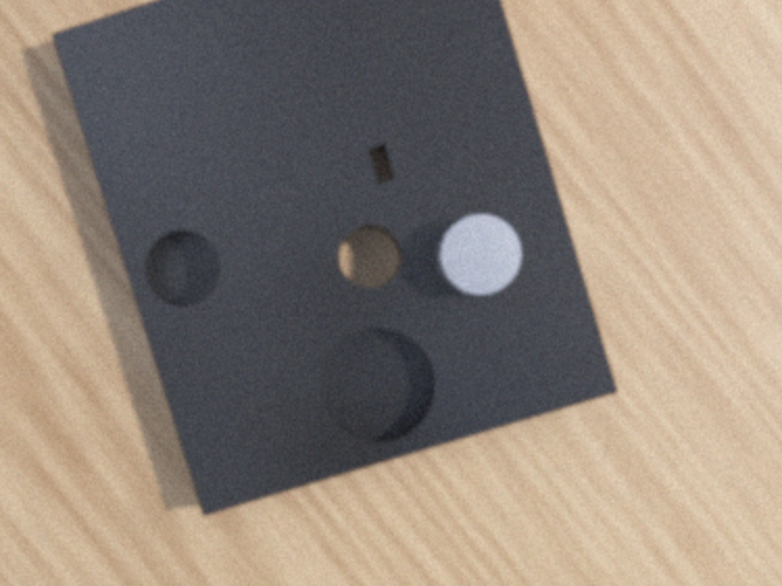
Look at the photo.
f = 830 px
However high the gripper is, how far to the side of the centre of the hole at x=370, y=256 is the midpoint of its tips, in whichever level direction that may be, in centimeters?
7.1
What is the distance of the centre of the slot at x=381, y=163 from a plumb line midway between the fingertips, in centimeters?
9.8
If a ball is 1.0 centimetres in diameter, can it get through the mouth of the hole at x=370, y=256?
Yes
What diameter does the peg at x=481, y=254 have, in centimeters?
2.2
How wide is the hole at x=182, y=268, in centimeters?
2.2
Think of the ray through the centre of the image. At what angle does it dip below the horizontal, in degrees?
86
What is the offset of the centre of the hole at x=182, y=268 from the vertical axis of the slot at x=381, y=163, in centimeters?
6.5
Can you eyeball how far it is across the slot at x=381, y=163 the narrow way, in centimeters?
0.5
